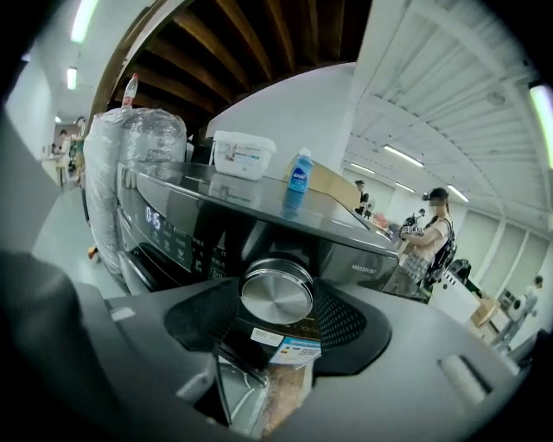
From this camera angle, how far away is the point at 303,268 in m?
0.10

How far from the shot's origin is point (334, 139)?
1299mm

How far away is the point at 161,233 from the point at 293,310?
6.89 inches

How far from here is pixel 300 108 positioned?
4.031 ft

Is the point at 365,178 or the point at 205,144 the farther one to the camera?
the point at 365,178

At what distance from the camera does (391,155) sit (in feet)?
10.08

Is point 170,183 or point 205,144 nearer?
point 170,183

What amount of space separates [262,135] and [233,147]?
4.544ft

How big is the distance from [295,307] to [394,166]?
5.93m

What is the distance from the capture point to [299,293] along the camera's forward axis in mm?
91

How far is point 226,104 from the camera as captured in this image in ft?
4.28

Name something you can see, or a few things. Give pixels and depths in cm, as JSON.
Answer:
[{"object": "washing machine", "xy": [198, 192], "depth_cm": 11.4}, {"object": "dial", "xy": [276, 292], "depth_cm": 9.2}]

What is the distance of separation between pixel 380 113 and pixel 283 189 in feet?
10.00

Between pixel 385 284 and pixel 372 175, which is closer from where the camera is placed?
pixel 385 284

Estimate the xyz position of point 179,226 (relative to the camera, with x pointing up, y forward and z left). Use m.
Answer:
(-0.011, 0.122, 0.106)

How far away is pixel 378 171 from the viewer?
458.0cm

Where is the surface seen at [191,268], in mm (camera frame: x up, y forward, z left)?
(-60, 129, 99)

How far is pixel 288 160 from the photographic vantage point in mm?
1464
